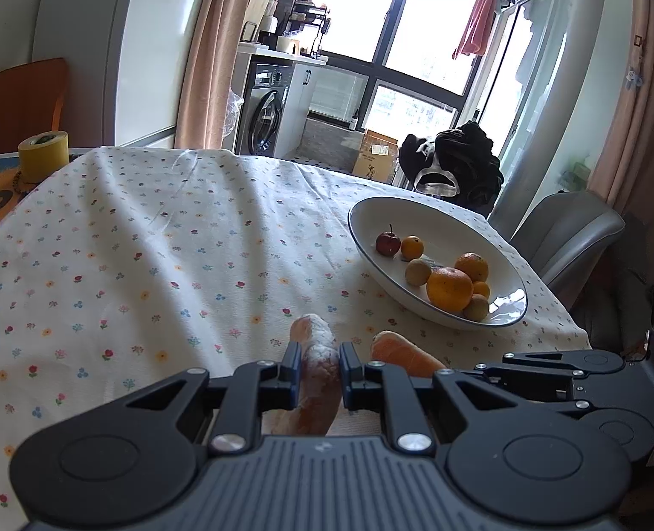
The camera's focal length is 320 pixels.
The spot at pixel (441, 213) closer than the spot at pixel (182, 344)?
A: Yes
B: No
B
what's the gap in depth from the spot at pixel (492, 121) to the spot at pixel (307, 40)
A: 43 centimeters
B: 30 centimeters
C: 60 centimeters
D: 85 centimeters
A
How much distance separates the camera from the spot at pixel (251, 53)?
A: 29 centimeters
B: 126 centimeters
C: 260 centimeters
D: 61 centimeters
B
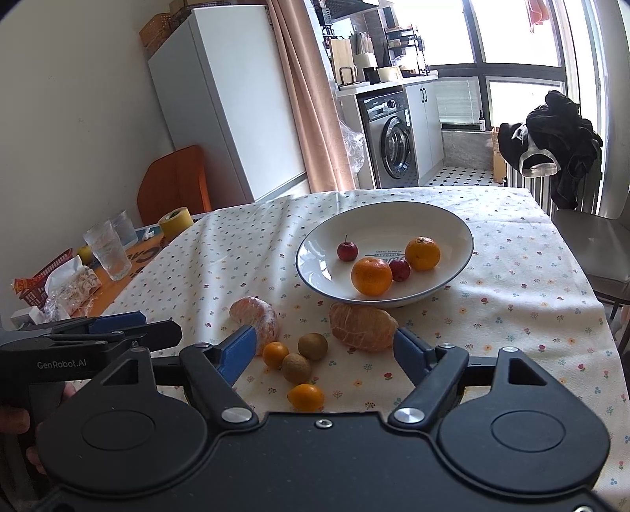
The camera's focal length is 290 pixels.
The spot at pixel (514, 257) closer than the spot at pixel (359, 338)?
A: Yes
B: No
B
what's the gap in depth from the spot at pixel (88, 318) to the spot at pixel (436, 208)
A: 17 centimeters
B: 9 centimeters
A
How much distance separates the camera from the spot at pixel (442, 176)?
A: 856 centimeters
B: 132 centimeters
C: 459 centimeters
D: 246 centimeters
D
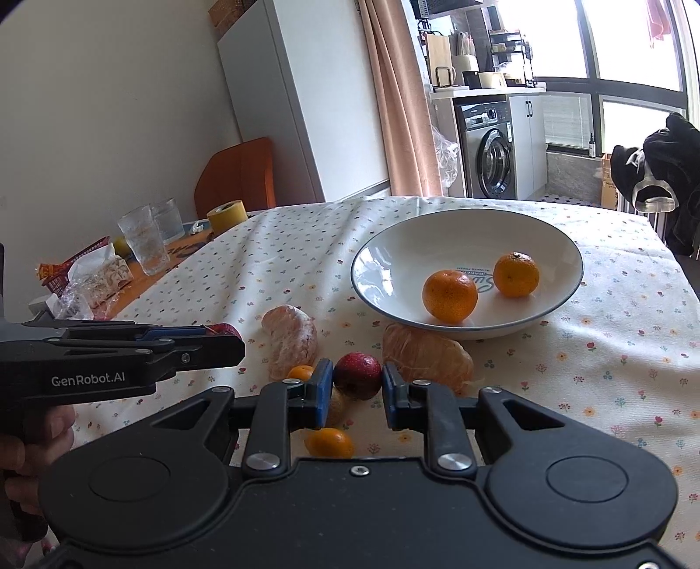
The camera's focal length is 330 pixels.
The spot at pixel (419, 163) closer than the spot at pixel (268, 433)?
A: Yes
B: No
B
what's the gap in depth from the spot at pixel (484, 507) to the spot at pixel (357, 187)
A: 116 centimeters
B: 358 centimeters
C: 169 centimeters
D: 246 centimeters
A
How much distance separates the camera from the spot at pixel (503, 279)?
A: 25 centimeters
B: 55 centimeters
A
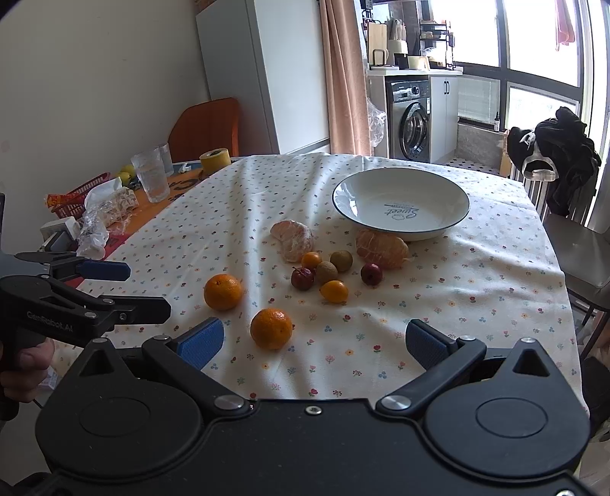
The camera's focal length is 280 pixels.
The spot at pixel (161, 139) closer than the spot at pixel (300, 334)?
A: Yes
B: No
B
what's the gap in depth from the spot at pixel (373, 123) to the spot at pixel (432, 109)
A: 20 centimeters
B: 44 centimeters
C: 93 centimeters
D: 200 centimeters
B
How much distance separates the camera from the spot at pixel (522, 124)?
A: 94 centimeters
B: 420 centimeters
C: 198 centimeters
C
